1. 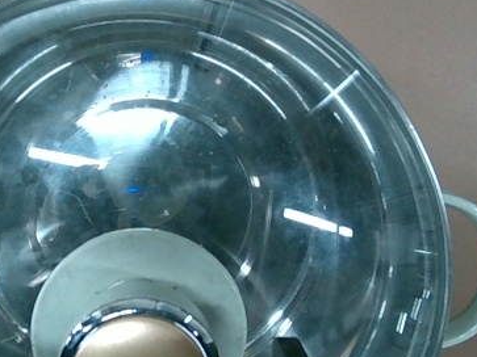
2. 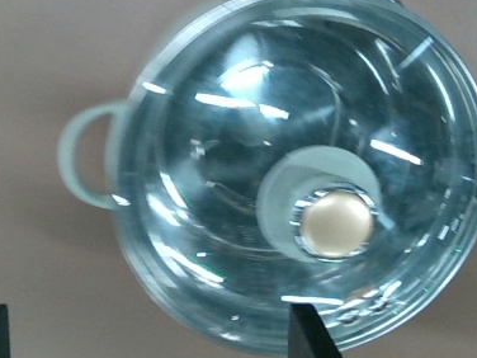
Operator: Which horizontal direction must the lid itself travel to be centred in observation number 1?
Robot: Right.
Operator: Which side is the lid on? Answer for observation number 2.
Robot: Right.
